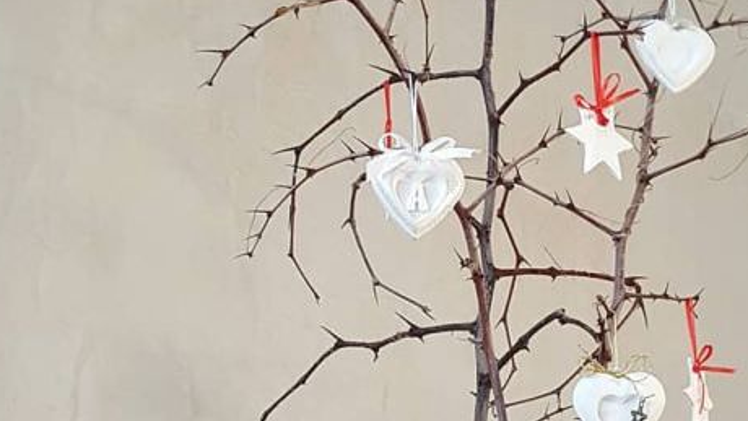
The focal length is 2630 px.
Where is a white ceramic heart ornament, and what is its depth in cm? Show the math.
Location: (417, 176)
Endpoints: (387, 82), (425, 234)
Apparent size = sqrt((425 - 387)^2 + (234 - 82)^2) = 157 px
Actual size: about 12.0 cm
Distance = focal length * actual size / apparent size = 2630 * 12.0 / 157 = 201.0 cm
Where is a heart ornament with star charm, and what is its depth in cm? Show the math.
Location: (618, 408)
Endpoints: (571, 400), (661, 413)
Apparent size = sqrt((661 - 571)^2 + (413 - 400)^2) = 91 px
Actual size: about 7.1 cm
Distance = focal length * actual size / apparent size = 2630 * 7.1 / 91 = 205.2 cm
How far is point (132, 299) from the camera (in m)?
2.788
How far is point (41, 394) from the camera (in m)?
2.709
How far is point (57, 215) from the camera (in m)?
2.772
